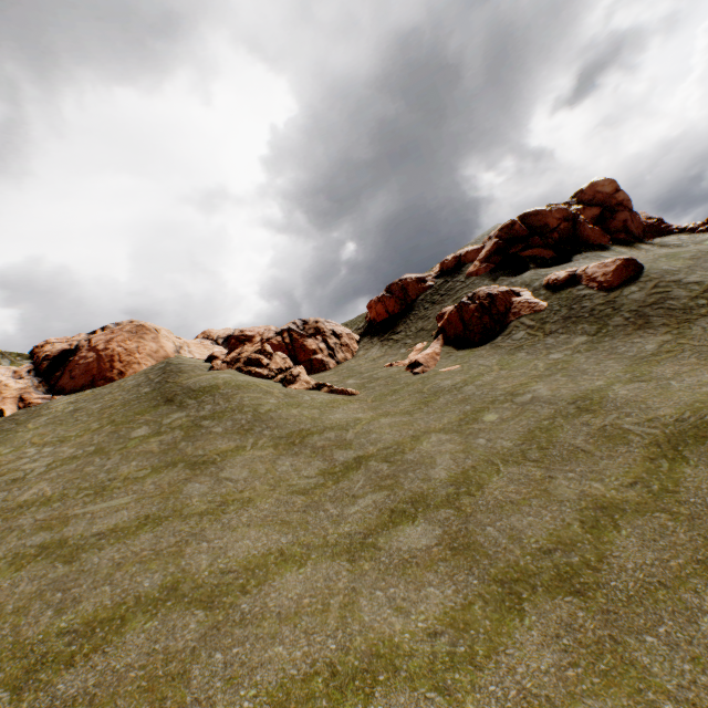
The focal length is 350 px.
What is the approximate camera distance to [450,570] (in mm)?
7633

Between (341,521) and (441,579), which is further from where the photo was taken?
(341,521)

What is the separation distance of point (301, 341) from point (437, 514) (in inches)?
962

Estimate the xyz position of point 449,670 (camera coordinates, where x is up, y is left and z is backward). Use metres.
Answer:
(-5.03, -1.52, -5.61)

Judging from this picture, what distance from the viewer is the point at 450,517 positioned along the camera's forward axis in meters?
9.03

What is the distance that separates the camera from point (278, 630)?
654 centimetres

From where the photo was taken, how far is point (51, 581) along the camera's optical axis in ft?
27.3

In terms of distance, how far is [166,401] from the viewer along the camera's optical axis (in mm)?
19250

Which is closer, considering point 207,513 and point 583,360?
point 207,513

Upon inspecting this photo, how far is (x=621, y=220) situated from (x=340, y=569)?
42.1 meters

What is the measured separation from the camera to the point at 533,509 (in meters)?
8.67

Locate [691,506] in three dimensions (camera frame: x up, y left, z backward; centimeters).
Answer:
(-322, -716, -750)

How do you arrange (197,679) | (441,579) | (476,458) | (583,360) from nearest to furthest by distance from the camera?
(197,679) → (441,579) → (476,458) → (583,360)

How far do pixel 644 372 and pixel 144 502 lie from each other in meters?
18.3

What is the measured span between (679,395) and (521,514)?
7125mm

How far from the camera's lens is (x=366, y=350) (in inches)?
1325

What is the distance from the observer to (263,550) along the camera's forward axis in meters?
8.70

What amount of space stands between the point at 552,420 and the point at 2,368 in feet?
135

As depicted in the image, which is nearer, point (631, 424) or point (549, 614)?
point (549, 614)

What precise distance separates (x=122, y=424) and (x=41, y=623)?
11766mm

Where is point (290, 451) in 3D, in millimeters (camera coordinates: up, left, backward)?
(-3807, 2474, -13766)

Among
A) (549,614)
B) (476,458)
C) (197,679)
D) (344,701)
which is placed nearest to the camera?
(344,701)

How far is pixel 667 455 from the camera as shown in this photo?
29.6 feet
